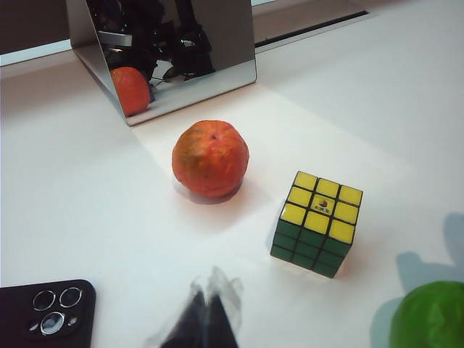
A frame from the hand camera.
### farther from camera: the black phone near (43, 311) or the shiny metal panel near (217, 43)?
The shiny metal panel

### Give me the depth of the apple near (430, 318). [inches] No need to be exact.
9 inches

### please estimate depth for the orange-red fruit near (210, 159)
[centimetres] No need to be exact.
29 centimetres

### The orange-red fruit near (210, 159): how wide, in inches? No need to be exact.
3 inches

